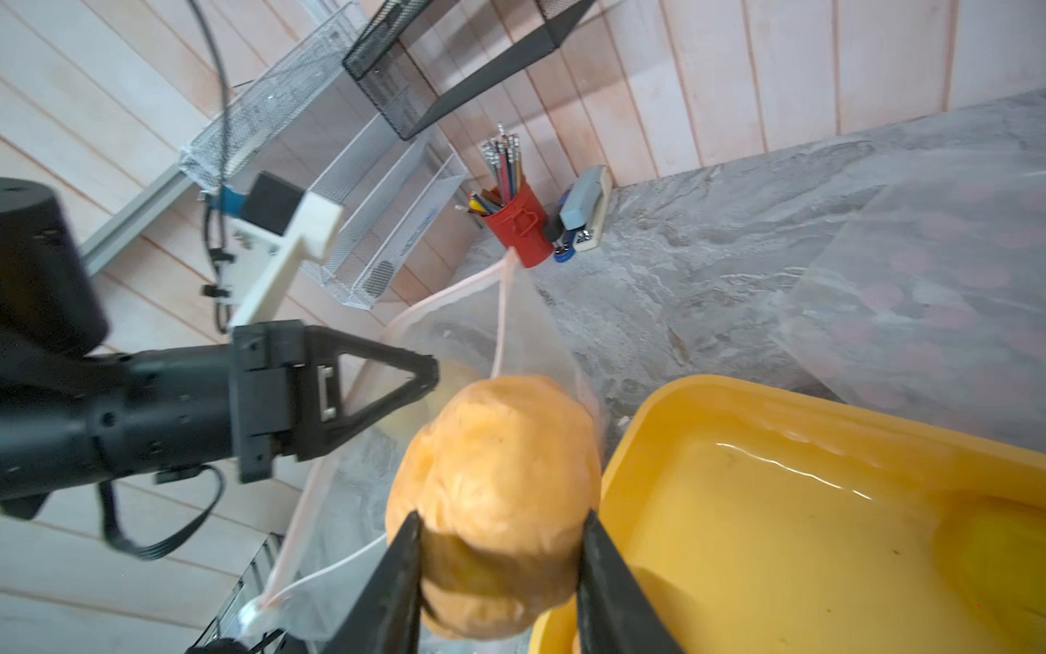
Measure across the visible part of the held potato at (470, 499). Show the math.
True size ~ 4.8 cm
Endpoints: (395, 479), (582, 531)
Apparent size = sqrt((582 - 395)**2 + (531 - 479)**2) = 194 px
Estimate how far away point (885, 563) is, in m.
0.218
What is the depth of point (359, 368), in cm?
22.4
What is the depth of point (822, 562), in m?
0.233
